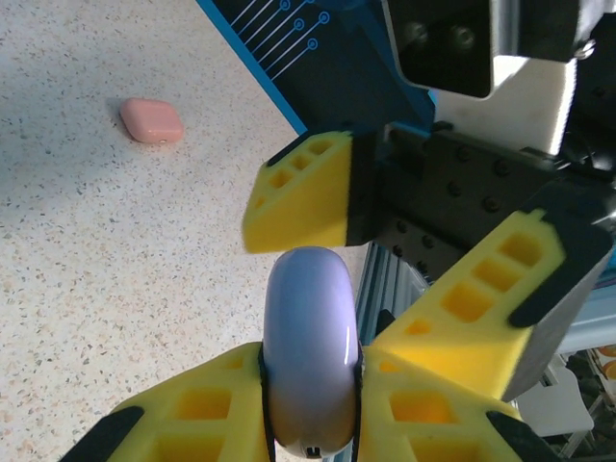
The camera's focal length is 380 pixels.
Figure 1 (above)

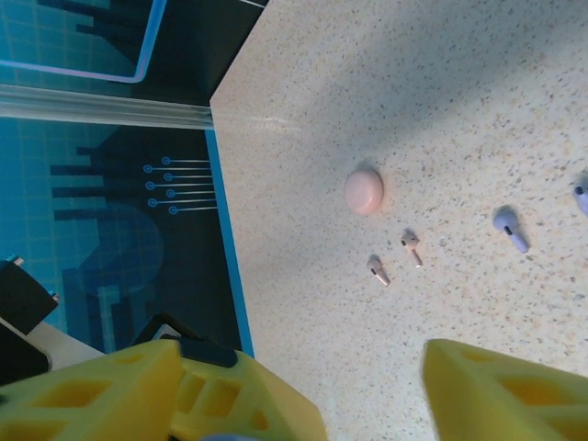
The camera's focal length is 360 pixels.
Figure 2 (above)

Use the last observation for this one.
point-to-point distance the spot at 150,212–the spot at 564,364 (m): 0.69
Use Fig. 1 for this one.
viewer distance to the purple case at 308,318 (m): 0.07
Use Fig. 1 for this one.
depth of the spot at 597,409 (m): 3.18
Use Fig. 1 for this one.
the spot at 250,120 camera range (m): 0.53
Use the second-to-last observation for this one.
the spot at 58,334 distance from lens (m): 0.24
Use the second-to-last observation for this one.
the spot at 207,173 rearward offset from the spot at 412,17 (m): 0.29
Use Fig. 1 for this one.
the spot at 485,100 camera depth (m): 0.14
